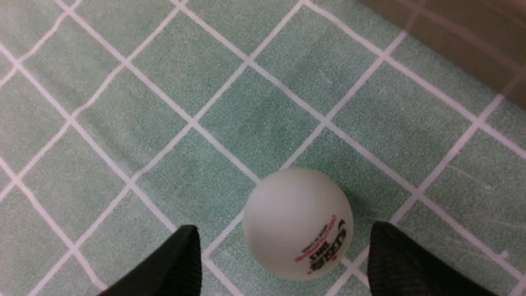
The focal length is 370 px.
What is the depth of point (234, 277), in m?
0.161
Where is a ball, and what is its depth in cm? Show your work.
Pixel: (296, 232)
Endpoints: (285, 169), (310, 279)
Span in the image = sqrt((310 - 285)**2 + (279 - 169)**2) = 113 px
True span ~ 3.9 cm
Depth = focal length * true span / span in the image = 370 * 3.9 / 113 = 12.8 cm
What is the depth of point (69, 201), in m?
0.183
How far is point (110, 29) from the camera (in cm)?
20.3
